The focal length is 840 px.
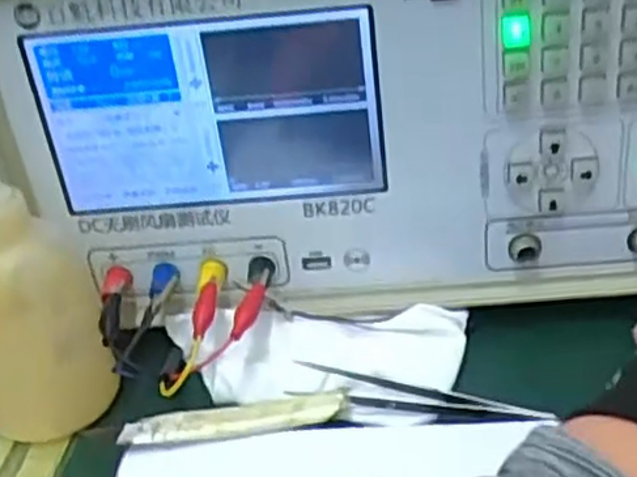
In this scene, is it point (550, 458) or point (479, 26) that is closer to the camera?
point (550, 458)

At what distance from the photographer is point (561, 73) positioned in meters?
0.370

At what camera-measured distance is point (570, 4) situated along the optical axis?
14.12 inches

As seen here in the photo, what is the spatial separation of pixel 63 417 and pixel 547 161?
25.6 centimetres

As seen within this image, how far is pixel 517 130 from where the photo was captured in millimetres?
385

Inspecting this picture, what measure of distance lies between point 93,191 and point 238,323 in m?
0.099

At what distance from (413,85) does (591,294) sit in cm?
14.0

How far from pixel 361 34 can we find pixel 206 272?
0.477 ft

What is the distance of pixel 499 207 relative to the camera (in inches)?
16.12

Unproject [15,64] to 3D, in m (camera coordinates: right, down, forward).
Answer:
(-0.136, -0.078, 0.388)

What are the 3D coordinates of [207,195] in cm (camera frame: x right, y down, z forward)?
(-5.4, -2.1, 41.7)

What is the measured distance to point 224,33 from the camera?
1.234 ft

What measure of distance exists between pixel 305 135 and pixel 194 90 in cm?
5.6

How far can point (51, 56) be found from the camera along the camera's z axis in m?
0.386

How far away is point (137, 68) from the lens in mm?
387

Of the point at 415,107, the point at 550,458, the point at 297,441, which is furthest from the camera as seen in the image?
the point at 415,107

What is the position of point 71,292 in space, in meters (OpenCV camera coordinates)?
(-0.114, 0.025, 0.395)

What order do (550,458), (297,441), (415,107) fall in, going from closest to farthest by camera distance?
1. (550,458)
2. (297,441)
3. (415,107)

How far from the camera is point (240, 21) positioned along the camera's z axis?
37.1 cm

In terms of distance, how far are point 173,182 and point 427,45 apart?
138 millimetres

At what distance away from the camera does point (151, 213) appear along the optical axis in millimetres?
423

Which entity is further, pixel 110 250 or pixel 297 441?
pixel 110 250

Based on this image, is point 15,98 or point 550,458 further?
point 15,98
